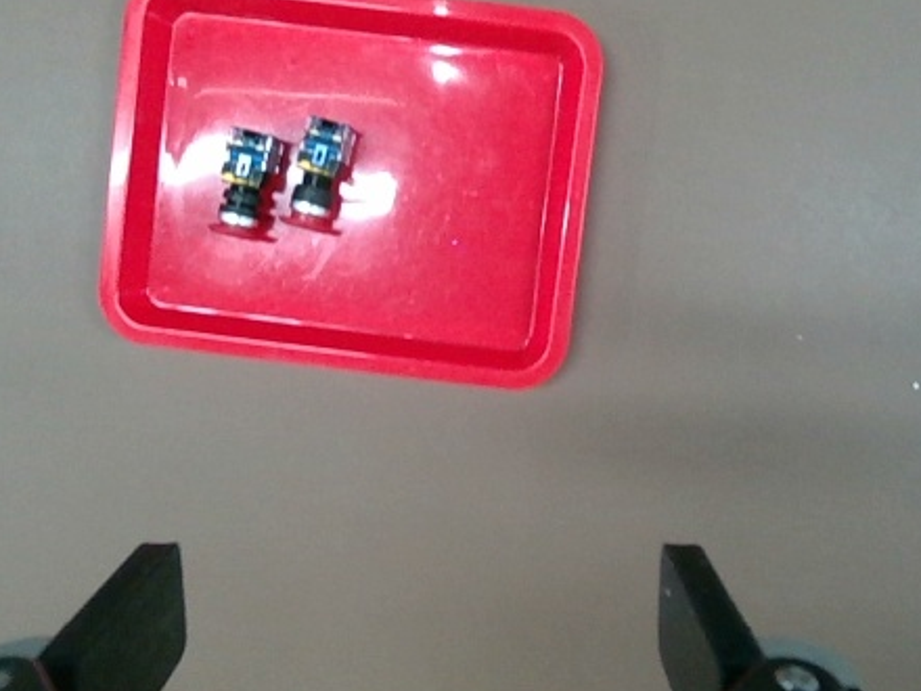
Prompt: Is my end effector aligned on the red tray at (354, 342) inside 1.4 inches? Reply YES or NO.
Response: NO

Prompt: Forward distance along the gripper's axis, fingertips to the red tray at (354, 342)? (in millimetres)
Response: 424 millimetres

